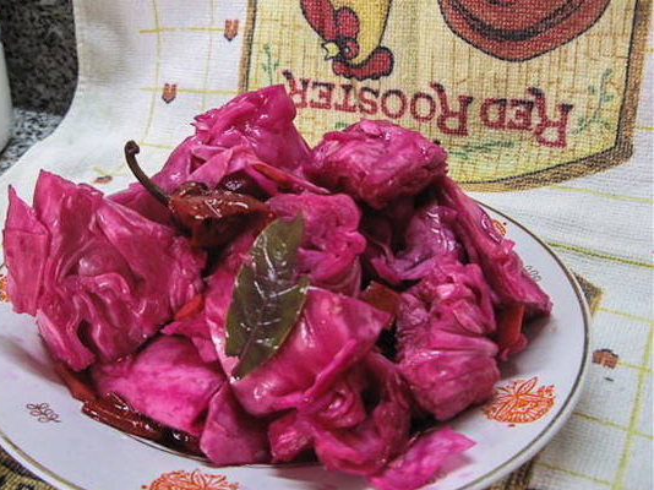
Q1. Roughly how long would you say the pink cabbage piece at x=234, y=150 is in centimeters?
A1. 6.9

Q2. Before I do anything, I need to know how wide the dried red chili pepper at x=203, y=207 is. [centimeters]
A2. 1.7

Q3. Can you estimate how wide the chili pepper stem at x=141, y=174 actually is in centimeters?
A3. 0.3

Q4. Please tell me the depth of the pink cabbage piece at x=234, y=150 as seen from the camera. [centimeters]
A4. 43.6

